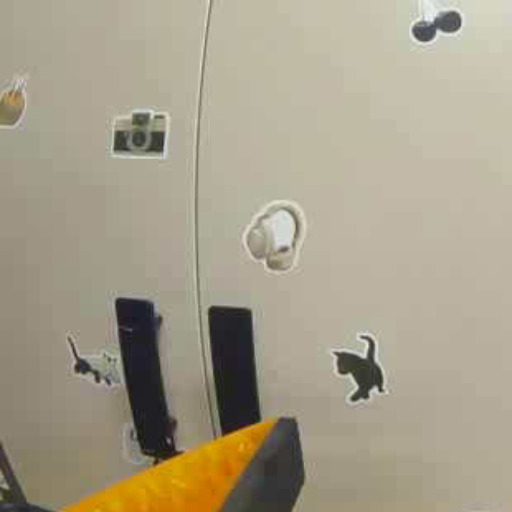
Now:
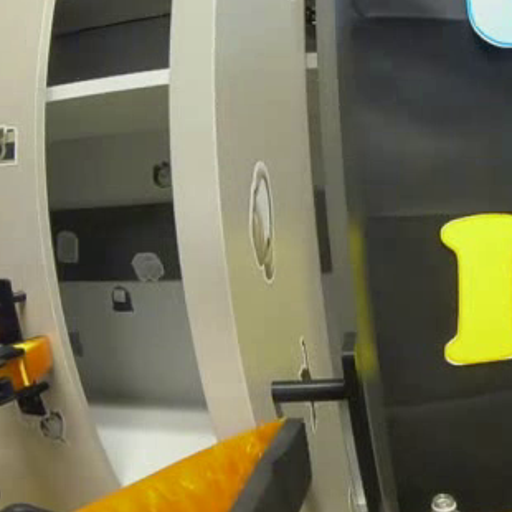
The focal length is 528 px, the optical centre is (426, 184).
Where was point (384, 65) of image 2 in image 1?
hidden
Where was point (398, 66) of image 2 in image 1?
out of view
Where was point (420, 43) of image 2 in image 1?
out of view
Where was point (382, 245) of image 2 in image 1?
hidden
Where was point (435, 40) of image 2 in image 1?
out of view
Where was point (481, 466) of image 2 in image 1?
out of view
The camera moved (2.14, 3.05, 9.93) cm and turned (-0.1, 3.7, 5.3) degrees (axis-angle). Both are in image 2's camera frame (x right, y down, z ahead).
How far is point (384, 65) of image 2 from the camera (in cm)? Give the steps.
Match in image 1: hidden, so can't triangulate
Estimated depth ≈ 78.5 cm
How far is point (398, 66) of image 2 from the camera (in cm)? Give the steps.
Match in image 1: out of view, so can't triangulate
Estimated depth ≈ 78.9 cm
